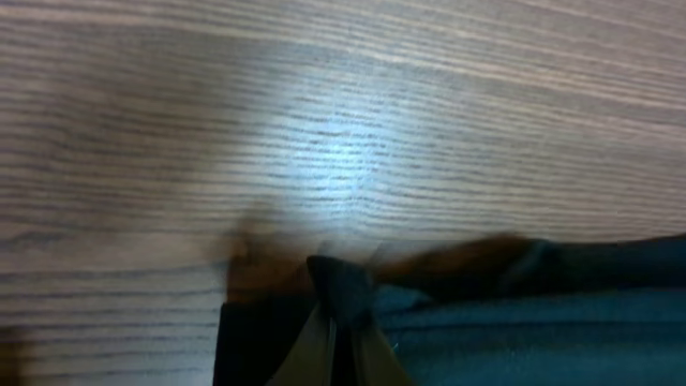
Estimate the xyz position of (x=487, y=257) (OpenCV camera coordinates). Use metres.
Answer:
(0.081, 0.036, 0.196)

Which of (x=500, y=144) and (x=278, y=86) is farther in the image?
(x=500, y=144)

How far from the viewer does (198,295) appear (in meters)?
0.157

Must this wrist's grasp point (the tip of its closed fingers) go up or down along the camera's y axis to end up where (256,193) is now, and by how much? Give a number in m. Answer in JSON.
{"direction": "up", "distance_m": 0.034}

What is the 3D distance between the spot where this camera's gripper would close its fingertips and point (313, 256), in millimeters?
73

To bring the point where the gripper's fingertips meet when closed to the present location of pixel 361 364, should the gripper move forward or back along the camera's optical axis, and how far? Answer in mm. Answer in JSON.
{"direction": "back", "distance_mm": 35}

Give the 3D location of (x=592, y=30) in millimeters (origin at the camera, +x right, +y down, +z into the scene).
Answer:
(143, -94, 198)

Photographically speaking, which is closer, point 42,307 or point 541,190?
point 42,307

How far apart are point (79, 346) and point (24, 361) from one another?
0.77 inches

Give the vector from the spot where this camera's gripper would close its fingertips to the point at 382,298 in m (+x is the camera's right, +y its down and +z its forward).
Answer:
(0.020, 0.019, 0.081)

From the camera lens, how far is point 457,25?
176mm

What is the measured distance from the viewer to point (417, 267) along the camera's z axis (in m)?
0.185

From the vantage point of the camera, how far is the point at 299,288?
0.169 meters

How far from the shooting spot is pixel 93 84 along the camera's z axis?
0.138m

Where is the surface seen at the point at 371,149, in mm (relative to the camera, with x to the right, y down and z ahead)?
(13, -22, 171)

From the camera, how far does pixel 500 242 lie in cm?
19.7

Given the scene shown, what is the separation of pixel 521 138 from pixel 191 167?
172 mm

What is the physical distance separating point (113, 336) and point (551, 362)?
23.0cm

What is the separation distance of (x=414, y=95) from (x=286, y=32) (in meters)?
0.068

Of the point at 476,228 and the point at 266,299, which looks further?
the point at 476,228

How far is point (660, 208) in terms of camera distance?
228 mm

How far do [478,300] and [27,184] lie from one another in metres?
0.216

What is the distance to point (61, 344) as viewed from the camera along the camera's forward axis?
0.144 metres

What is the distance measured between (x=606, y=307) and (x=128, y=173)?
26.9 cm

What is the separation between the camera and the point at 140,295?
5.93 inches
